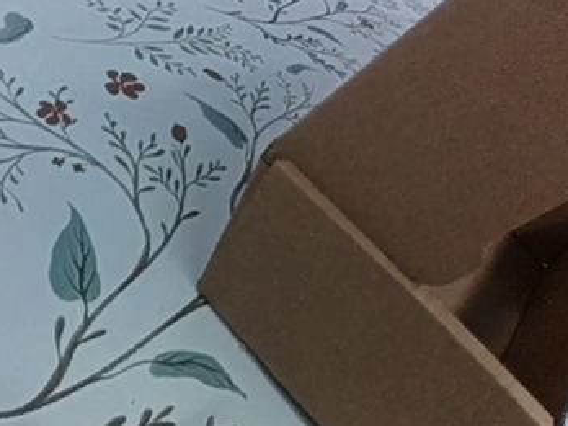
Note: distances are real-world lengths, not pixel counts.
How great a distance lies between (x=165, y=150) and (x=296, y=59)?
0.126 meters

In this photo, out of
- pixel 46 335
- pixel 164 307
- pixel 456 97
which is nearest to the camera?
pixel 456 97

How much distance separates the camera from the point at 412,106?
10.6cm

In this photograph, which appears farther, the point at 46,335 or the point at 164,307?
the point at 164,307

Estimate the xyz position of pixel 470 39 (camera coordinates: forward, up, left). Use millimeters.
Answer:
(97, 32, -36)

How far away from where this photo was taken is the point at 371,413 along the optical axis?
0.134 m

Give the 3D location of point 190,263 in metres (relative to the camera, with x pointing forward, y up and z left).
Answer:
(0.163, -0.015, 0.028)

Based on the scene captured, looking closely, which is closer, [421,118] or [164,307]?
[421,118]

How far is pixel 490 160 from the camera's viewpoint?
0.103m

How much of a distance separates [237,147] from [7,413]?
0.133 m

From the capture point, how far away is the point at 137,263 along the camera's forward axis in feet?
0.500

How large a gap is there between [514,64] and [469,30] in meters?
0.011

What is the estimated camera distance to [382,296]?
4.82 inches

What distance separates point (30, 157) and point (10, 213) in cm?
2.3

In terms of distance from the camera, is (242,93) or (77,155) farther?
(242,93)

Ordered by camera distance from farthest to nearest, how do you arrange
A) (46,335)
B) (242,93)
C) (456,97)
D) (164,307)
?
(242,93), (164,307), (46,335), (456,97)

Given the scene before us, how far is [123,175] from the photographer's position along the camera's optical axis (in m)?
0.170

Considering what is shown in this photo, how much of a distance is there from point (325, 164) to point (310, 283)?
29 millimetres

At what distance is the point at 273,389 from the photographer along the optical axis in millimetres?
150

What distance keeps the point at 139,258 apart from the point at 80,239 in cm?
1.8

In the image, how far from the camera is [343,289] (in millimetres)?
128

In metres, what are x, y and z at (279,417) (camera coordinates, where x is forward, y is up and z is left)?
(0.146, -0.056, 0.000)

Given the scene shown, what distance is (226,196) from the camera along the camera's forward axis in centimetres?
19.0
